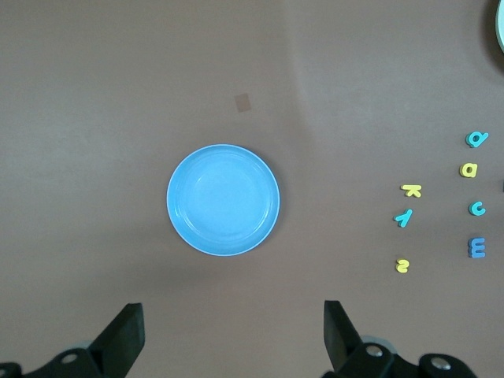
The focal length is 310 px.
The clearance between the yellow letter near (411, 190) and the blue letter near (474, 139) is 10.8 cm.
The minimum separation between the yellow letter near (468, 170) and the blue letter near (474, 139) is 2.8 cm.
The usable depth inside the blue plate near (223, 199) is 1.8 cm.
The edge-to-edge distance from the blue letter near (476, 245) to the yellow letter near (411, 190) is 12.4 cm.
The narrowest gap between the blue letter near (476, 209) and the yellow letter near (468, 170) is 4.5 cm.
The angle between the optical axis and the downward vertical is 6°.
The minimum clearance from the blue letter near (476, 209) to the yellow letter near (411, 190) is 9.0 cm.
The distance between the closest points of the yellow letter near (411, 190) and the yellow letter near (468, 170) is 7.1 cm.
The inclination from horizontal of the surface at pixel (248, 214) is 3°.
